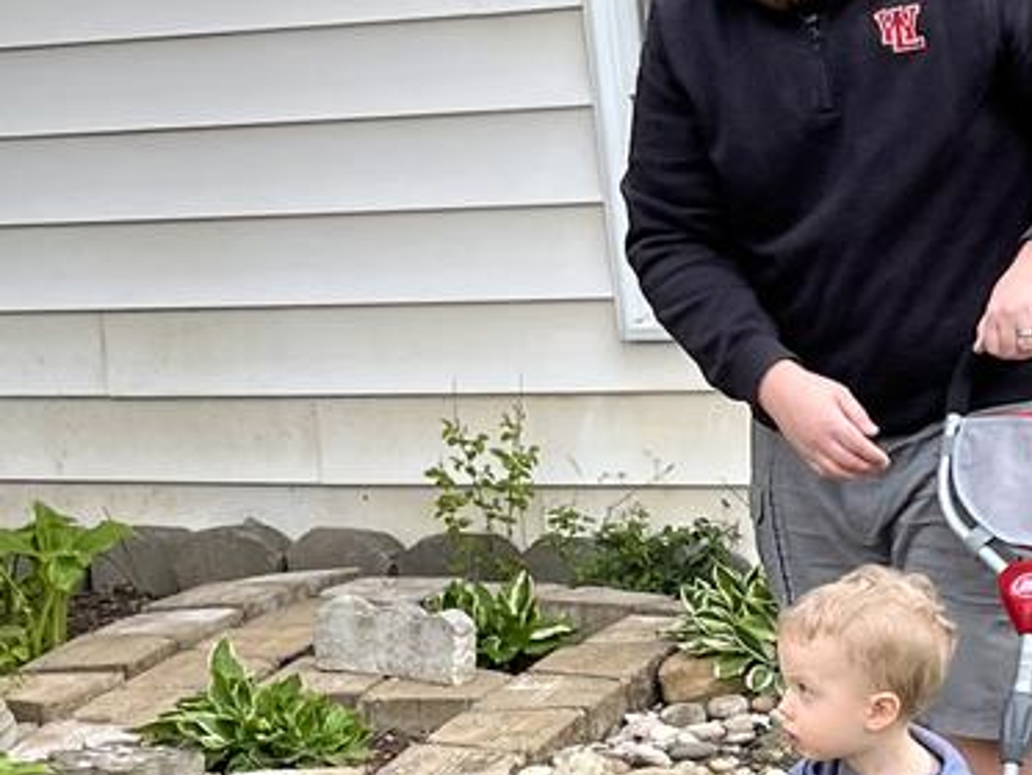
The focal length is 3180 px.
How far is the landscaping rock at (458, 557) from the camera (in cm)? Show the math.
Endpoints: (398, 557), (522, 557)
True size ≈ 35.8 cm
Size in pixels = 522 − 398 = 124 px
Distance = focal length × true size / size in pixels = 3180 × 35.8 / 124 = 918.1 cm
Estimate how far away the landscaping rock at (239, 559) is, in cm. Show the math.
Endpoints: (176, 563), (288, 543)
True size ≈ 34.9 cm
Size in pixels = √((288 − 176)² + (563 − 543)²) = 114 px
Distance = focal length × true size / size in pixels = 3180 × 34.9 / 114 = 973.5 cm
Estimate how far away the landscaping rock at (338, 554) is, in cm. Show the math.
Endpoints: (289, 546), (401, 554)
True size ≈ 33.9 cm
Size in pixels = √((401 − 289)² + (554 − 546)²) = 112 px
Distance = focal length × true size / size in pixels = 3180 × 33.9 / 112 = 962.5 cm
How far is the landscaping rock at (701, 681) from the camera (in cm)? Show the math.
Endpoints: (657, 684), (735, 684)
True size ≈ 19.4 cm
Size in pixels = 735 − 657 = 78 px
Distance = focal length × true size / size in pixels = 3180 × 19.4 / 78 = 790.9 cm
